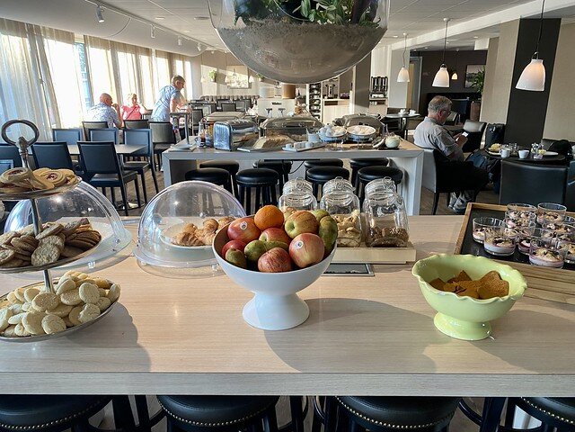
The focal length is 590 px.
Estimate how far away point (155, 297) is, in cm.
137.8
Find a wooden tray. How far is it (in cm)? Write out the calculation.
Location: (518, 261)
Edge pixels: (464, 220), (574, 300)
Size in the image = sqrt((574 - 464)**2 + (300 - 220)**2) = 136 px
True size ~ 31.3 cm
Depth = focal length * true size / size in the image = 590 * 31.3 / 136 = 135.8 cm
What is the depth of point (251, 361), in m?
1.16
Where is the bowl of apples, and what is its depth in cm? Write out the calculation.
Location: (276, 261)
Edge pixels: (251, 325), (296, 211)
Size in the image = sqrt((296 - 251)**2 + (325 - 211)**2) = 123 px
True size ~ 24.8 cm
Depth = focal length * true size / size in the image = 590 * 24.8 / 123 = 119.0 cm
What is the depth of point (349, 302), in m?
1.35
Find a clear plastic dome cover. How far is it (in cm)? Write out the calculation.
Location: (75, 211)
Edge pixels: (15, 205), (132, 244)
Size in the image = sqrt((132 - 15)**2 + (244 - 205)**2) = 123 px
True size ~ 33.6 cm
Depth = focal length * true size / size in the image = 590 * 33.6 / 123 = 161.2 cm
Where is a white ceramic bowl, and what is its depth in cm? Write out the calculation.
Location: (271, 291)
Edge pixels: (214, 254), (308, 310)
Size in the image = sqrt((308 - 214)**2 + (310 - 254)**2) = 109 px
True size ~ 23.0 cm
Depth = focal length * true size / size in the image = 590 * 23.0 / 109 = 124.5 cm
